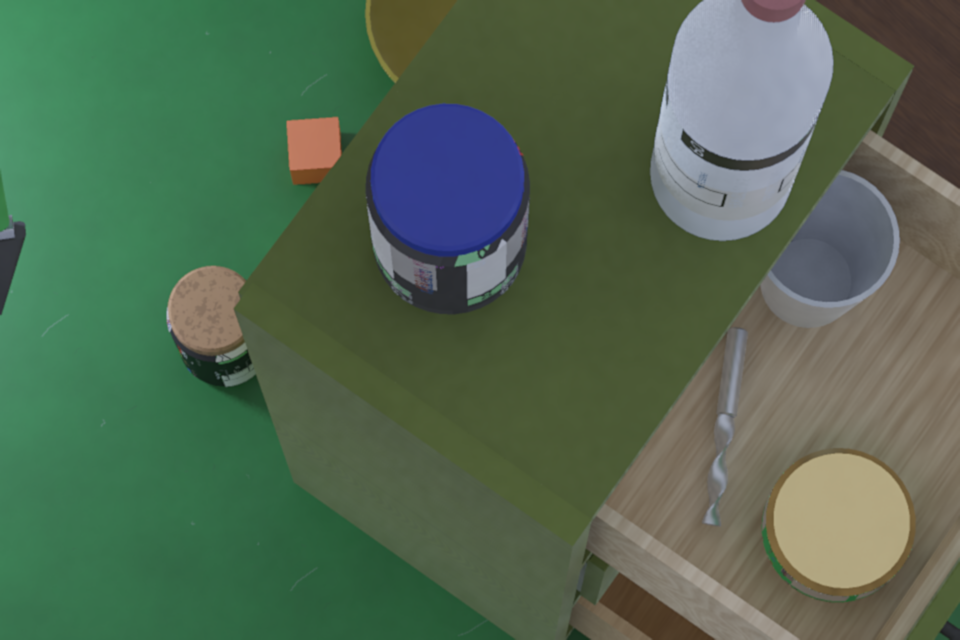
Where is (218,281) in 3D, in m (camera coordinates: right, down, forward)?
(-0.177, -0.026, 1.970)

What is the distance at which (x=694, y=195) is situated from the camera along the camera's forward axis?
148.9cm

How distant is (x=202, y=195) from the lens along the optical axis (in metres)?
2.094

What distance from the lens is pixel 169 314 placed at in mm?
1966

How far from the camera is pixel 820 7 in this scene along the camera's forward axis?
1584mm

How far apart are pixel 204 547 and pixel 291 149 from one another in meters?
0.287

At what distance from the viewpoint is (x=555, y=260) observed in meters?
1.552

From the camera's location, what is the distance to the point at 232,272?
1.972 m

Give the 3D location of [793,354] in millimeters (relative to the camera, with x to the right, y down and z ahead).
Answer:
(183, 20, 1706)

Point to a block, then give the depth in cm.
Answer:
[313, 148], 206.4 cm

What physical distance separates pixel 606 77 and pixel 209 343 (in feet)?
1.581

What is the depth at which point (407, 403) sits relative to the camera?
5.030 ft

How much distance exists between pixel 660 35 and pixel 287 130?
54.0 centimetres

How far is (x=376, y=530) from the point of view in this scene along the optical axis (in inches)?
78.17

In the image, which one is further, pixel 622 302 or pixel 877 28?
pixel 877 28

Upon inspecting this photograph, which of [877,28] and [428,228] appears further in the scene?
[877,28]

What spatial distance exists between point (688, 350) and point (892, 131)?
138.3 cm

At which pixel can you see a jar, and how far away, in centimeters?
(210, 326), 196.3 centimeters

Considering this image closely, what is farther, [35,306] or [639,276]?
[35,306]
